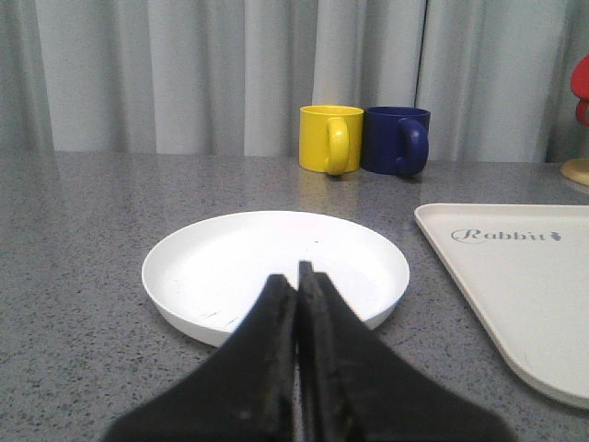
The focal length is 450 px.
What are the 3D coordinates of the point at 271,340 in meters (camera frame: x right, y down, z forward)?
(-0.005, 0.026, 0.085)

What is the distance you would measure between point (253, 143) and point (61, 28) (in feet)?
1.011

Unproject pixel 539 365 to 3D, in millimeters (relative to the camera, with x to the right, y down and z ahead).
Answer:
(132, 89, 246)

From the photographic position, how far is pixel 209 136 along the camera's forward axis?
2.321 feet

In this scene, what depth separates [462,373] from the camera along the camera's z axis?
0.791 feet

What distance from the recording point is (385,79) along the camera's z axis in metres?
0.662

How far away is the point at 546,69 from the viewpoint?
0.642 metres

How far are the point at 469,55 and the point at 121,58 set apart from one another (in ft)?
1.667

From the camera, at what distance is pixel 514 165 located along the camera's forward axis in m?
0.667

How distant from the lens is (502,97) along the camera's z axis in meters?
0.661

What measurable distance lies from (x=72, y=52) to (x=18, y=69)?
0.097m

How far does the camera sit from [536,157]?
0.688 m

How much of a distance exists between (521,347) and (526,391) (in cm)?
3.6

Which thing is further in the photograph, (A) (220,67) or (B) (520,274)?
(A) (220,67)

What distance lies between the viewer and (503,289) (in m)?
0.320

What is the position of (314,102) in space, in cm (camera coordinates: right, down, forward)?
(2.8, -14.5, 67.0)

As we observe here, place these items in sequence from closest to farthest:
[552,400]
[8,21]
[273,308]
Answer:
[273,308], [552,400], [8,21]

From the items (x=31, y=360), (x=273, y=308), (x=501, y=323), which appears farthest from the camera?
(x=501, y=323)

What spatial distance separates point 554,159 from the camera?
70.1cm

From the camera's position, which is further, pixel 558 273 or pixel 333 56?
pixel 333 56

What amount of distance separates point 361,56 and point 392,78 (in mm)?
56

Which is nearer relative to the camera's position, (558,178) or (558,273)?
(558,273)

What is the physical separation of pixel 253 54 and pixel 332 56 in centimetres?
11.3
